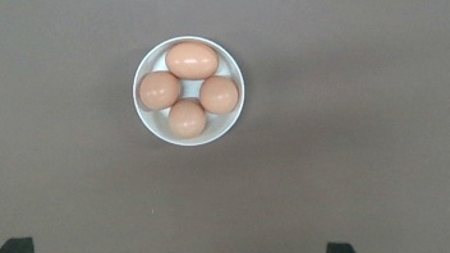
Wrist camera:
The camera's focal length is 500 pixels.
Does the width of the brown egg at pixel (159, 90) exceed 2 cm? Reply YES or NO. YES
Imagine sliding the brown egg at pixel (159, 90) to where the white bowl at pixel (219, 123) is: how far left/right, up/down and forward/back does it go, by the camera's axes? (in centimetres) Count right and down and forward as positive. [6.3, 3.7, 2.0]
